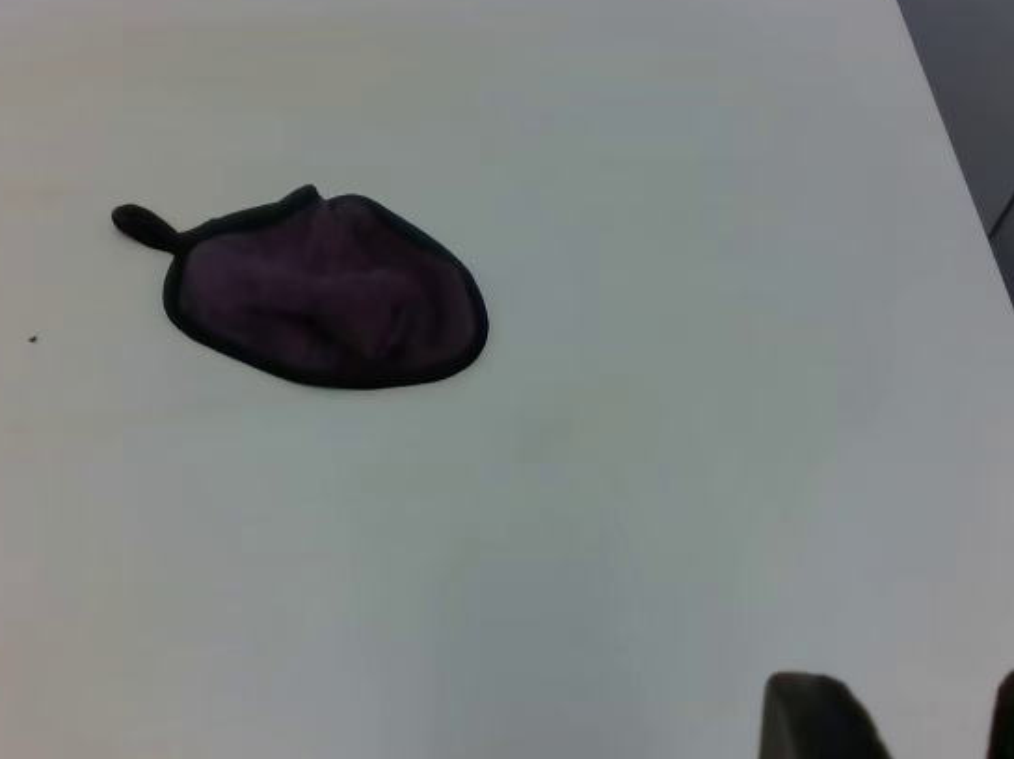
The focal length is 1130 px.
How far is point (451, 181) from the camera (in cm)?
64.1
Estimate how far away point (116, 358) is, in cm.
56.3
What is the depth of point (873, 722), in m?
0.490
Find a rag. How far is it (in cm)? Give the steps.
Location: (328, 291)
Opposite edges: (164, 306), (469, 274)
Apparent size = √((469 − 164)² + (306 − 274)²) = 307 px
True size ≈ 15.7 cm
Depth = focal length × true size / apparent size = 1130 × 15.7 / 307 = 57.8 cm
